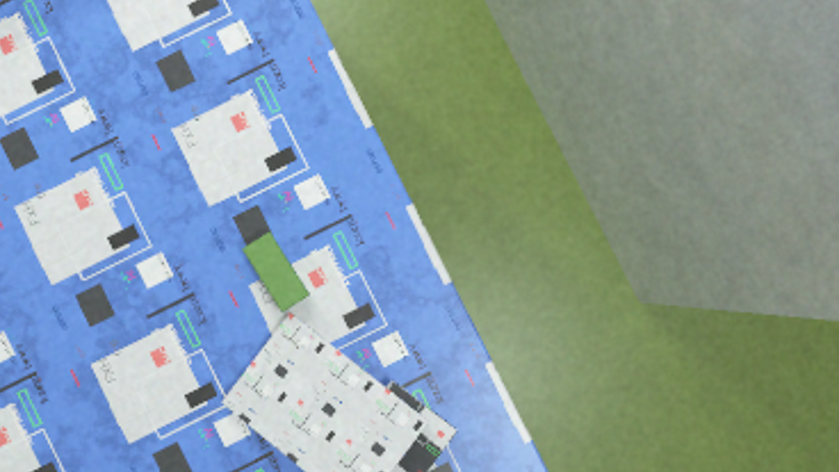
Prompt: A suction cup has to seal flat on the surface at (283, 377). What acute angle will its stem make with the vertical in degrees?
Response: 10°.

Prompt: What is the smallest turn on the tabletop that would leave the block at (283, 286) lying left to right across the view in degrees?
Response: 57°.

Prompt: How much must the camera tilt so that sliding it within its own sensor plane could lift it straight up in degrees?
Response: 85°.

